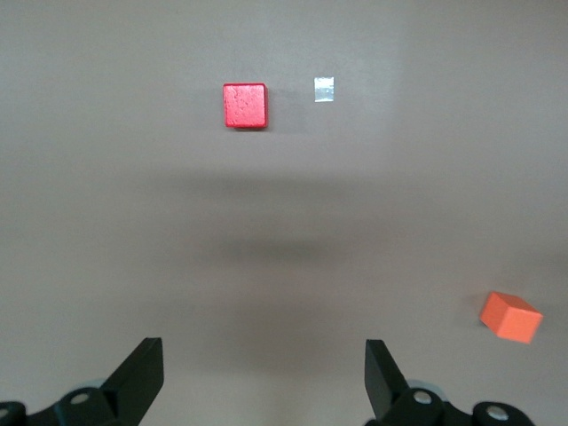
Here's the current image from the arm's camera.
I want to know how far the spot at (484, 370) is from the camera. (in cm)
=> 55.8 cm.
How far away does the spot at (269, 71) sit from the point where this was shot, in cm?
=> 43.6 cm.
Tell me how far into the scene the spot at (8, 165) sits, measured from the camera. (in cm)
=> 46.4 cm.
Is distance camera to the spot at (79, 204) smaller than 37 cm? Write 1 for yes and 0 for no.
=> 0
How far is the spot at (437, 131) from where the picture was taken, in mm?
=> 456 mm.
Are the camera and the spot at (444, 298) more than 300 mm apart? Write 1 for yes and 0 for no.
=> 1
